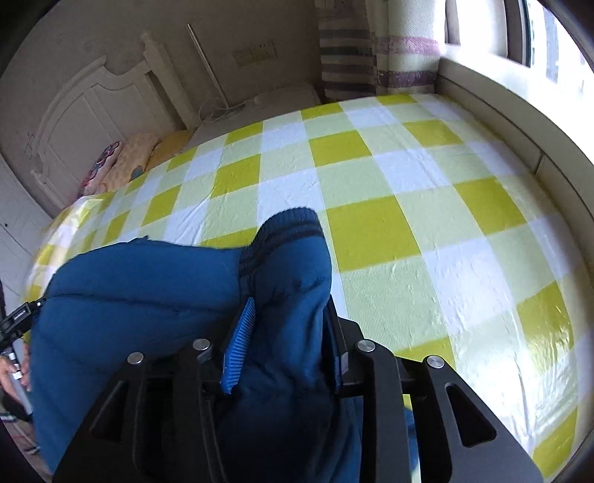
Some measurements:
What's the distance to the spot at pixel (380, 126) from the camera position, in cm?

22.9 cm

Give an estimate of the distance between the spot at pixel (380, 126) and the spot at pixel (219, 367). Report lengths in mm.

272 mm

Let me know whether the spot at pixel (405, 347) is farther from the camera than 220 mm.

no

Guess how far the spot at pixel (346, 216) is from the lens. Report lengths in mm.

170 mm

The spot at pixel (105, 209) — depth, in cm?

33.9 cm

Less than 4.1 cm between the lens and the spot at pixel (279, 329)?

no

